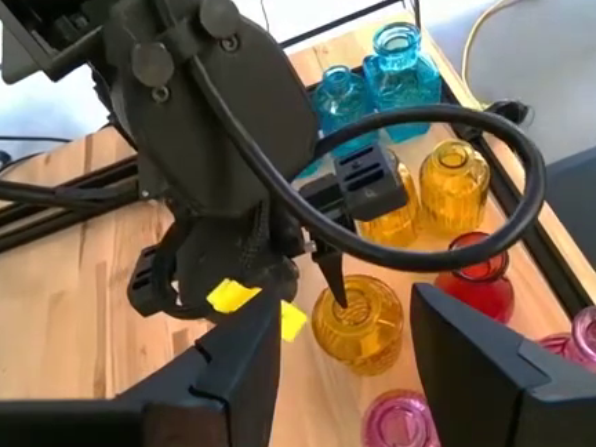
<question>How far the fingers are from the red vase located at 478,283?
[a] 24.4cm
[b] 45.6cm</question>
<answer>[a]</answer>
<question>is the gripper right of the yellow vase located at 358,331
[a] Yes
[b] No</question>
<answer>[b]</answer>
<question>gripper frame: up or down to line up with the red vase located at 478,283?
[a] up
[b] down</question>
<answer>[b]</answer>
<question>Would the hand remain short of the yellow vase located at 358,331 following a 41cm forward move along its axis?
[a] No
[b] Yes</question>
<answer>[a]</answer>
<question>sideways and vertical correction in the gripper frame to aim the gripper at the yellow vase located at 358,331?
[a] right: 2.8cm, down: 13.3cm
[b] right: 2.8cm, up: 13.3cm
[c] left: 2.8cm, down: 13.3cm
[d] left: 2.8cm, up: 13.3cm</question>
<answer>[a]</answer>
